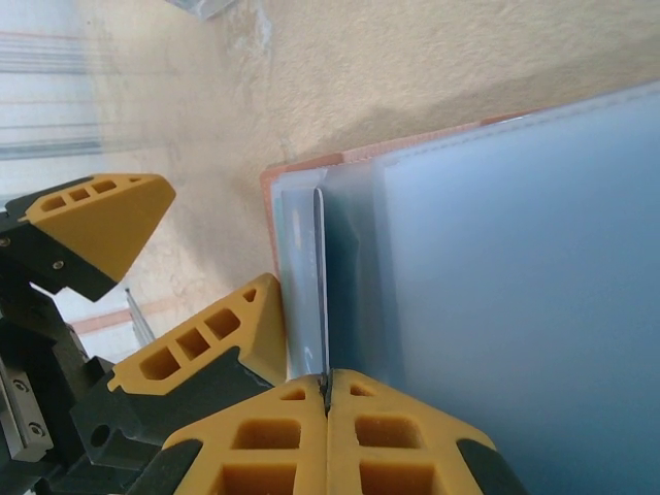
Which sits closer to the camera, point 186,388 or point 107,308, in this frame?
Point 186,388
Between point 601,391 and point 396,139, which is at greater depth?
Point 396,139
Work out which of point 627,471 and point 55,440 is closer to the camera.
Point 627,471
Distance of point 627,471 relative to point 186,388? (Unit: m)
0.106 metres
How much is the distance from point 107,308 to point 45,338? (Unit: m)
0.627 metres
